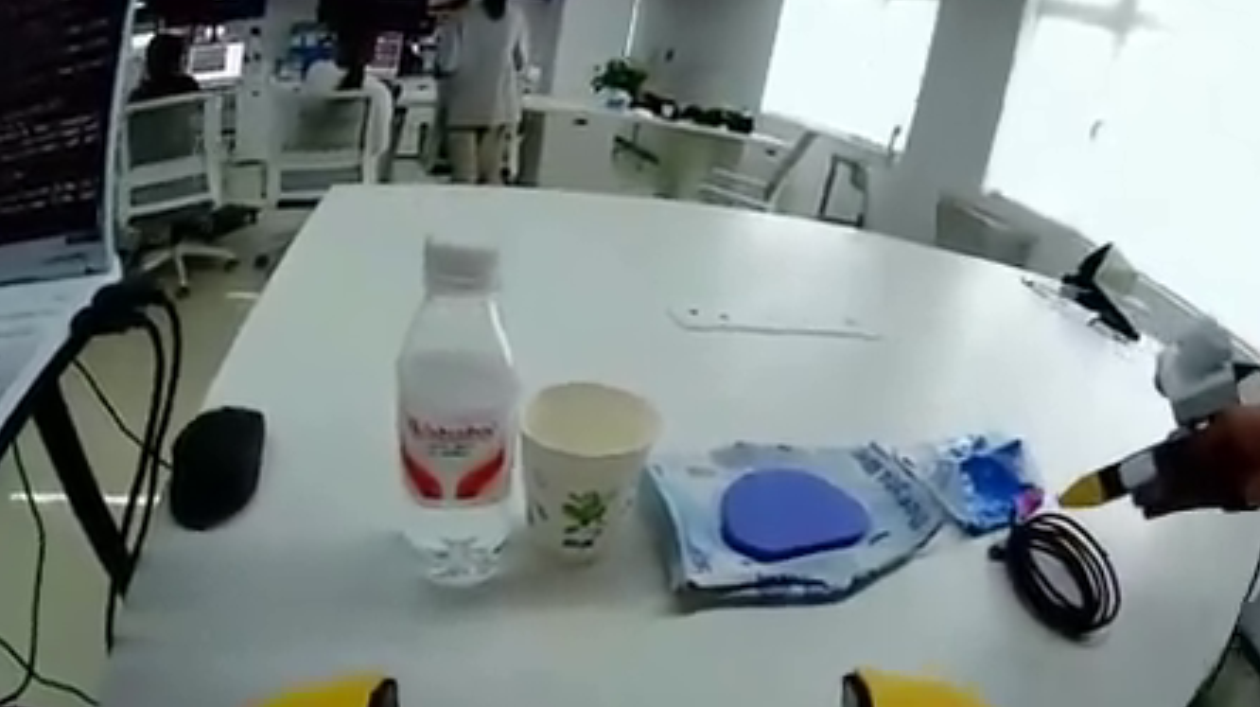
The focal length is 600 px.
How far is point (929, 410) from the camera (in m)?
0.567
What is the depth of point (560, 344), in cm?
54.6
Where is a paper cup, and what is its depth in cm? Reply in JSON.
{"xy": [583, 467], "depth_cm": 28.2}
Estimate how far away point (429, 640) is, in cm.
26.8
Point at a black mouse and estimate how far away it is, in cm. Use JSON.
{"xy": [214, 467], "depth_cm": 29.8}
